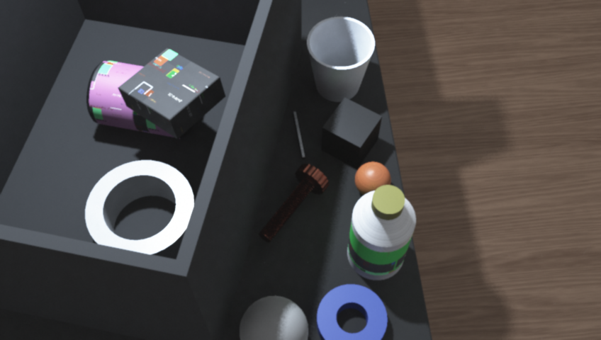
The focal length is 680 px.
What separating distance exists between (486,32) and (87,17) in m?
1.222

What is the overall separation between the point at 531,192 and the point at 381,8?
652mm

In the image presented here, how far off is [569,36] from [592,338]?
2.691ft

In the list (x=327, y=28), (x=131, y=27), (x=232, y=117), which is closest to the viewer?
(x=232, y=117)

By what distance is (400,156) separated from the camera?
163.0 centimetres

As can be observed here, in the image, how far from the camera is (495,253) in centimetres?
150.6

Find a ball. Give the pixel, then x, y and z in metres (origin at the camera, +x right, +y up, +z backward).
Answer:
[371, 177], at (0.077, -0.008, -0.736)

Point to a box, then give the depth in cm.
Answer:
(172, 92), 70.1 cm

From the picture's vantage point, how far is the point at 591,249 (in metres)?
1.510

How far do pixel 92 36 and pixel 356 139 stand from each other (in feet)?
1.259

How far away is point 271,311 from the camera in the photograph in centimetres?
63.5

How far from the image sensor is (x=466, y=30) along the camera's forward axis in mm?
1825

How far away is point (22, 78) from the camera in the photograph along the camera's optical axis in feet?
2.523

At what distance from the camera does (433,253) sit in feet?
4.944

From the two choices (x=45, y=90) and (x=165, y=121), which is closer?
(x=165, y=121)

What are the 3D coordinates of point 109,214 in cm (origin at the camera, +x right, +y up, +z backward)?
(-20.5, -4.7, -72.8)

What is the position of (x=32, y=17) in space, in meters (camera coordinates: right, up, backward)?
(-0.302, 0.172, -0.768)

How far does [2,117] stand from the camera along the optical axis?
0.743m

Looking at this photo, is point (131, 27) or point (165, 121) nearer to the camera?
point (165, 121)
